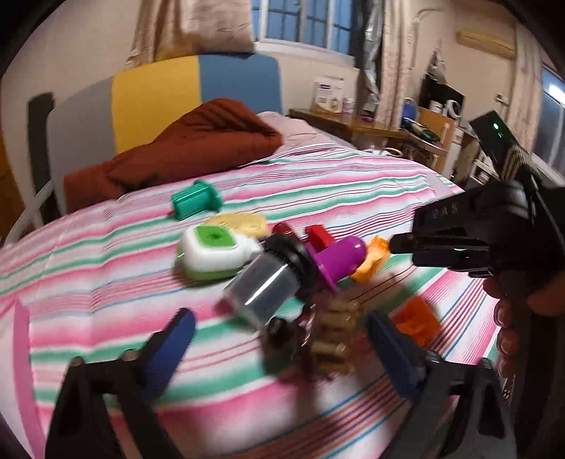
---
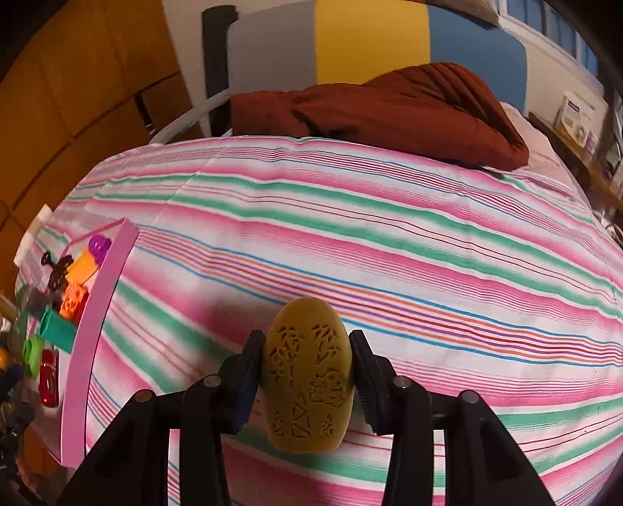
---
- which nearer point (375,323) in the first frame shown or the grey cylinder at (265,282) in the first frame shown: Point (375,323) in the first frame shown
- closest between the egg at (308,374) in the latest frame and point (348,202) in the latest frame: The egg at (308,374) in the latest frame
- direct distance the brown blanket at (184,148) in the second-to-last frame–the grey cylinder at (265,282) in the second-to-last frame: 0.34 m
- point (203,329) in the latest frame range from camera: 0.17 m
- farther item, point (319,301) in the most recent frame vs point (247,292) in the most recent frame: Point (247,292) in the most recent frame
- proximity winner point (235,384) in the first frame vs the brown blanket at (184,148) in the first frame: Point (235,384) in the first frame
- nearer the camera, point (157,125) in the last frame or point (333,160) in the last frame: Point (333,160) in the last frame
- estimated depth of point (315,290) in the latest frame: 0.18 m
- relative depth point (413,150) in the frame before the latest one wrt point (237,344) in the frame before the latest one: 1.28 m
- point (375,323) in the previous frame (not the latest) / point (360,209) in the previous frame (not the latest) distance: 0.27 m
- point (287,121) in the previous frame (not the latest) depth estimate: 0.69 m
